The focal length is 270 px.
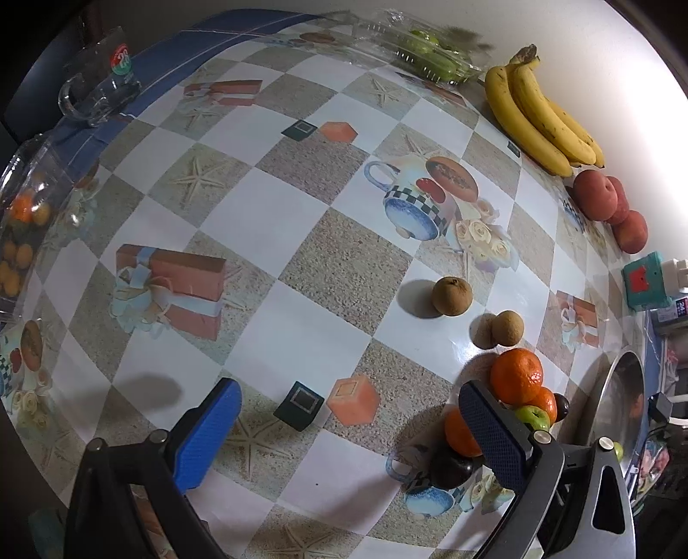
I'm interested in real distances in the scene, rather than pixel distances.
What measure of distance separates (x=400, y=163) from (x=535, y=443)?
204 mm

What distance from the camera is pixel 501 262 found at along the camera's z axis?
188mm

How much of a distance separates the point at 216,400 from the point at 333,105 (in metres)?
0.243

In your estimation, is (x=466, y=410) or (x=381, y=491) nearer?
(x=466, y=410)

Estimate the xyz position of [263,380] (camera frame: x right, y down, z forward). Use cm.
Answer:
(-4.8, 4.4, 14.0)

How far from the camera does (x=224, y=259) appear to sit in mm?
150

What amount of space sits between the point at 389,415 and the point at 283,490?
0.082 metres

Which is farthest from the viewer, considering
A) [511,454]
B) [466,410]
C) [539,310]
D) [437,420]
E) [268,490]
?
[539,310]

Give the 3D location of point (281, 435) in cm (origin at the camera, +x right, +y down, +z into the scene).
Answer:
(-3.8, 7.6, 13.5)

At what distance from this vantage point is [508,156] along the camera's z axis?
0.222m

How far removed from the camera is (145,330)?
131 mm

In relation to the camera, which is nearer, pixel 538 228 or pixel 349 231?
pixel 349 231

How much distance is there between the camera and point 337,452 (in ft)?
0.455

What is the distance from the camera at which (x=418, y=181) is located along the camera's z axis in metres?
0.188

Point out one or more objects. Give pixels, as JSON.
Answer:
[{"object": "glass mug", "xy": [99, 90]}]

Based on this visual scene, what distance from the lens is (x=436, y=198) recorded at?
0.615ft

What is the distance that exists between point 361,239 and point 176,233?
127 mm

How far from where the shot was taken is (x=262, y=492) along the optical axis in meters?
0.124
